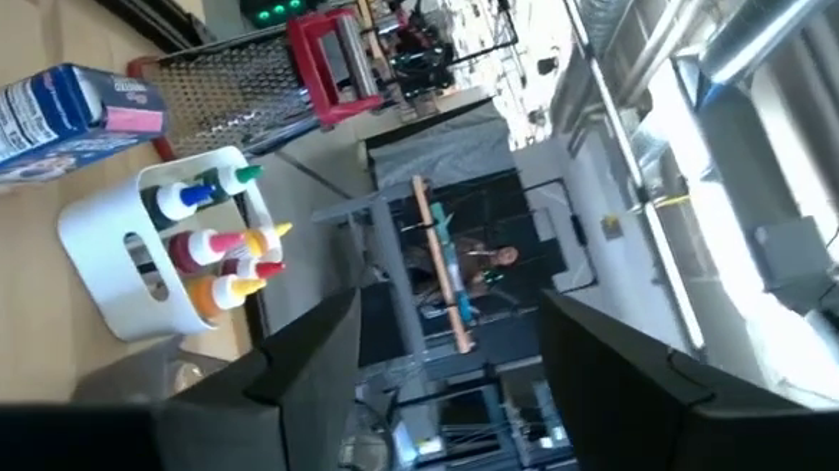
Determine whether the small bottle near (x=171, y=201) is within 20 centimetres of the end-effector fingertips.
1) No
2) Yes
1) No
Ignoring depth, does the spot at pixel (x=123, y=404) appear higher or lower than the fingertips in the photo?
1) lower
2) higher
1) lower
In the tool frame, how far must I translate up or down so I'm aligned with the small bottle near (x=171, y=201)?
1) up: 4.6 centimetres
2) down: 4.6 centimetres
2) down: 4.6 centimetres
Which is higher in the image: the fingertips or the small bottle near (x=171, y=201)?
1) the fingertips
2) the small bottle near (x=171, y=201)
2) the small bottle near (x=171, y=201)
